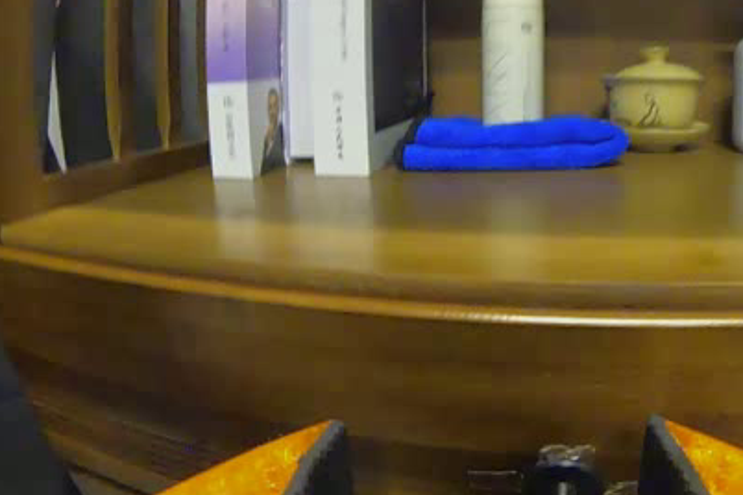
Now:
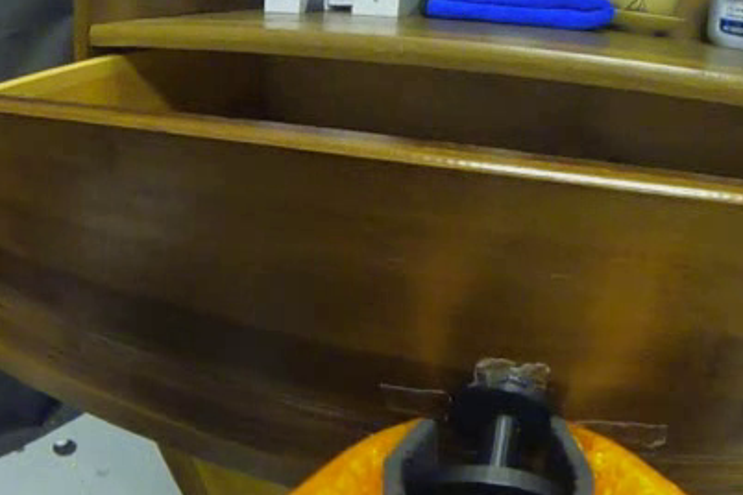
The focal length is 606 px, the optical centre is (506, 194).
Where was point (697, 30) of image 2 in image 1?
[721, 135]
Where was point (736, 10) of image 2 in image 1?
out of view
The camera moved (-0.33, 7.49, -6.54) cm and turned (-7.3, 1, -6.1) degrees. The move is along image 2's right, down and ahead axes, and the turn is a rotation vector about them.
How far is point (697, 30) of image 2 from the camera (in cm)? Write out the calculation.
Match in image 1: (721, 135)
Lens distortion: too large to triangulate
Depth ≈ 54.2 cm
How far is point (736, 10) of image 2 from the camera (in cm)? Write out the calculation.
Match in image 1: out of view, so can't triangulate
Depth ≈ 45.8 cm
